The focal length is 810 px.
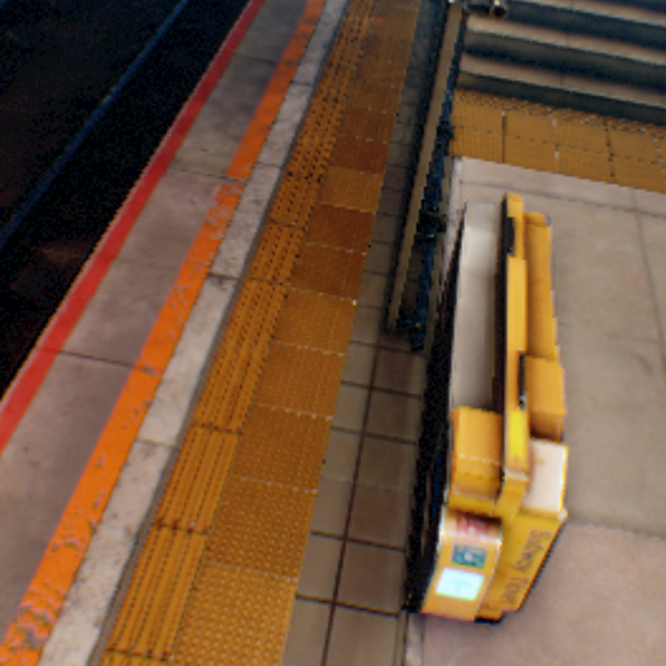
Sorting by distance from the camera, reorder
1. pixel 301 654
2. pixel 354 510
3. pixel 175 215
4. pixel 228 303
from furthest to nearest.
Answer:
pixel 175 215, pixel 228 303, pixel 354 510, pixel 301 654

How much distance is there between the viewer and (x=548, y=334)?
389 centimetres

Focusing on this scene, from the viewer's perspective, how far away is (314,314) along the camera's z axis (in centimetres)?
561

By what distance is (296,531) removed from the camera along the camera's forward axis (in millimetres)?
4573

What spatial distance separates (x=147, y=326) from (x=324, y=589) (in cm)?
205

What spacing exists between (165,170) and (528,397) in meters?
4.04

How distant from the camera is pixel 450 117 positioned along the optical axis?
7451mm

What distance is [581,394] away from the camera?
5.32 metres

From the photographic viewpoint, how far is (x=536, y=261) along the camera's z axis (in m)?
4.26

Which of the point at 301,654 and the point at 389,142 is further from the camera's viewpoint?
the point at 389,142

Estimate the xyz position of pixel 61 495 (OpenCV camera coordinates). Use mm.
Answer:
(-1420, 806, 4615)

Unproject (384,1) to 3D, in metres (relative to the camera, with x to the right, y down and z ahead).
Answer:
(0.62, -3.95, 9.00)

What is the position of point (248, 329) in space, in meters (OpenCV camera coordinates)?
(-0.54, -0.07, 5.46)

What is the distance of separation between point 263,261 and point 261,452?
159 cm

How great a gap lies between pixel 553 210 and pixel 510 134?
1.10 meters

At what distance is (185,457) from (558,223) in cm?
354

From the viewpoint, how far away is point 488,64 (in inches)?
302

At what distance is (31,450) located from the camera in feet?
15.7

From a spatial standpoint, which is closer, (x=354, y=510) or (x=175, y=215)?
(x=354, y=510)

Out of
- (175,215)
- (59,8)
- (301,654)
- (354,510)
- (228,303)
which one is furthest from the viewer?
(59,8)

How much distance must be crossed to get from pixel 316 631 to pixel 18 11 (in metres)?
9.02

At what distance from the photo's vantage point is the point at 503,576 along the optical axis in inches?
146

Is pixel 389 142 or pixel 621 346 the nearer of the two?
pixel 621 346
